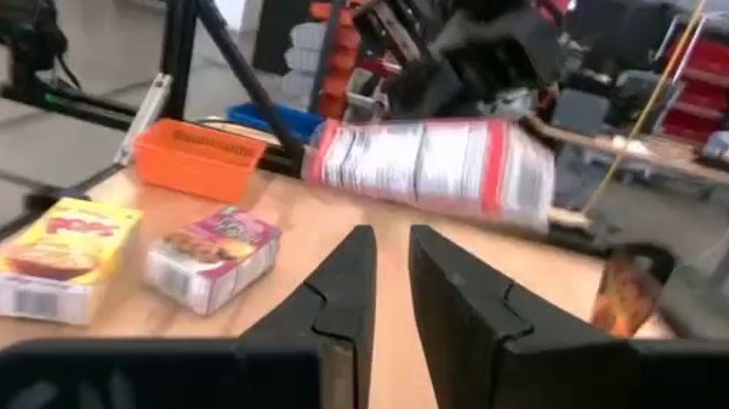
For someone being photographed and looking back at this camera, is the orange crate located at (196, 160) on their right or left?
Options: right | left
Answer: right
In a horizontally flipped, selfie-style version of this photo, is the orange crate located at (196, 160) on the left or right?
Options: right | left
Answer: right
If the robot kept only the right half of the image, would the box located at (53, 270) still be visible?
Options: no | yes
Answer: no
